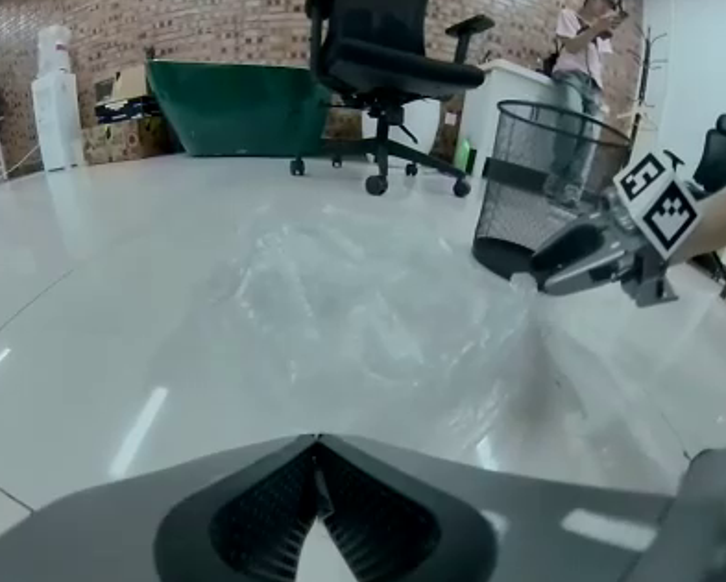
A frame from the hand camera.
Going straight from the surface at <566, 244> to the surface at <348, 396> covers 0.332 m.
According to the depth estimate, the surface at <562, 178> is 0.367 m from the camera.
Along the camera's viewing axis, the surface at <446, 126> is 2.100 m out.
